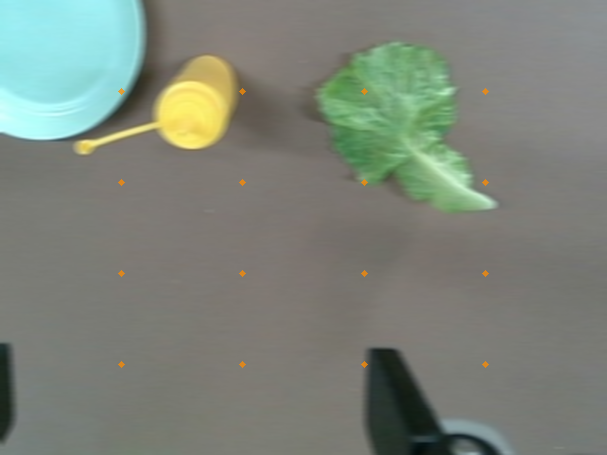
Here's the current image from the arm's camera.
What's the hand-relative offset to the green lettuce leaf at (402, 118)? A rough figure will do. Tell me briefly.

About 6 inches to the right, 1 inch up and 14 inches forward.

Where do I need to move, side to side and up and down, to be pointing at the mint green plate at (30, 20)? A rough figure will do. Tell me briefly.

Slide 7 inches to the left and 5 inches up.

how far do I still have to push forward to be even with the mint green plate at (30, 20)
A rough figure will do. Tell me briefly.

Looks like 16 inches.

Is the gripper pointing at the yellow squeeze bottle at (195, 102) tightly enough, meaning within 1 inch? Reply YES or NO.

NO

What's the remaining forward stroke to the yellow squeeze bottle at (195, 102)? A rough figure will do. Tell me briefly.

About 10 inches.

